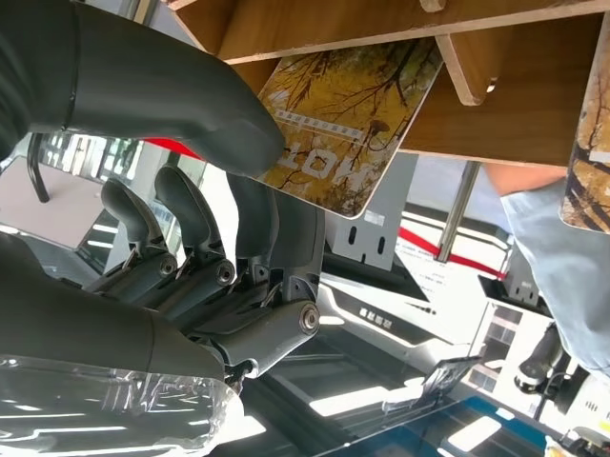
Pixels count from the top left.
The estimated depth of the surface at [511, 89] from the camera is 0.096 m.
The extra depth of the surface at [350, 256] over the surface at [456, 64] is 1.157 m.
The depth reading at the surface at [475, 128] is 0.100 m.
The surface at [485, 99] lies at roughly 0.099 m from the camera.
